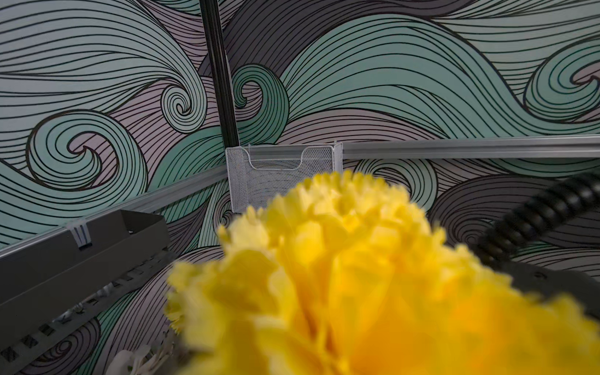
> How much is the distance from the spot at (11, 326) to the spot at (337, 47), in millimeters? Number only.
582
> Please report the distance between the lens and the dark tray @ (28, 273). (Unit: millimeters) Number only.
275
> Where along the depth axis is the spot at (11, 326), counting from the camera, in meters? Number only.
0.186
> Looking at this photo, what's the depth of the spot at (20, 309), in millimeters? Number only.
191
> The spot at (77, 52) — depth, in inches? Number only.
13.4
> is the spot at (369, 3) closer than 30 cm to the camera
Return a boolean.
False
